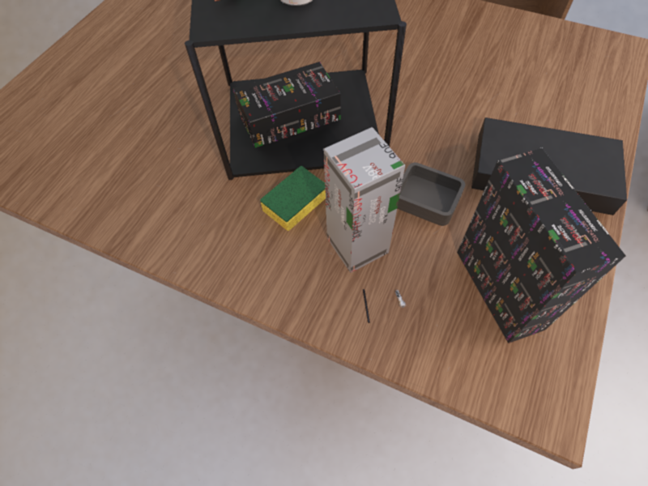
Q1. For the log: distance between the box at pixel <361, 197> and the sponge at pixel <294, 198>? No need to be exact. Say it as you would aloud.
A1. eight inches

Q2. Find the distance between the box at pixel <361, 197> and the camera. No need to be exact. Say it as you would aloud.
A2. twenty-two inches

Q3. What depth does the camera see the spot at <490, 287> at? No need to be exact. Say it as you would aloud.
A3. twenty-six inches

